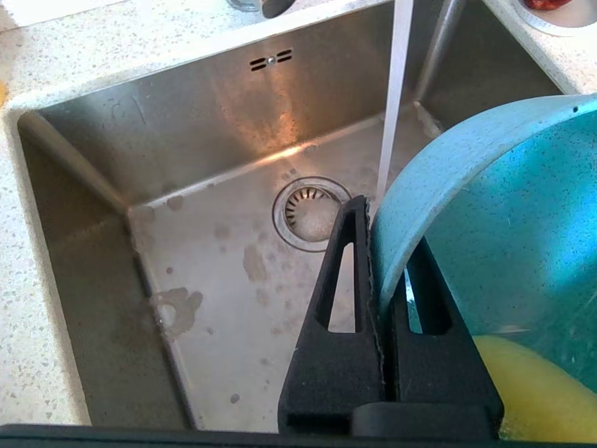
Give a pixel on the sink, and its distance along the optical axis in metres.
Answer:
[138,133], 0.457 metres

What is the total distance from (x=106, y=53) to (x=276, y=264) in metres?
0.301

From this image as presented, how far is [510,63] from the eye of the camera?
43.1 cm

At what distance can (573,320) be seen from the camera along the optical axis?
5.64 inches

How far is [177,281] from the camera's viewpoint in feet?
1.739

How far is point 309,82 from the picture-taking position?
0.495 meters

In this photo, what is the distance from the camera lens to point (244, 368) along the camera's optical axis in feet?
1.592

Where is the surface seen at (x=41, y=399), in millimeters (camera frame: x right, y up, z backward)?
(-168, -115, -276)

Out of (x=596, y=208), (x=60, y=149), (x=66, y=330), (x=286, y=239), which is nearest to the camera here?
(x=596, y=208)

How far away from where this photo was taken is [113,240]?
0.479 metres

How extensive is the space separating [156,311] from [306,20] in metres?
0.376

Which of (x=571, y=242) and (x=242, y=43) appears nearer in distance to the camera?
(x=571, y=242)

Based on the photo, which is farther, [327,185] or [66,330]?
[327,185]

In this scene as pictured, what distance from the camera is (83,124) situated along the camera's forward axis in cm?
41.9

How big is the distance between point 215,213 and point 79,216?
0.610 feet

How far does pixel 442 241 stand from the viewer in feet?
0.486

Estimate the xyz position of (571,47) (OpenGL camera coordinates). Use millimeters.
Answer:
(287, 186, -402)

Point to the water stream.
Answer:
(392,112)

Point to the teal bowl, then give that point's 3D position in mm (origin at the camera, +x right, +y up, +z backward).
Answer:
(553,249), at (95, -9, -143)

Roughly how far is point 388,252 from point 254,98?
1.385 ft
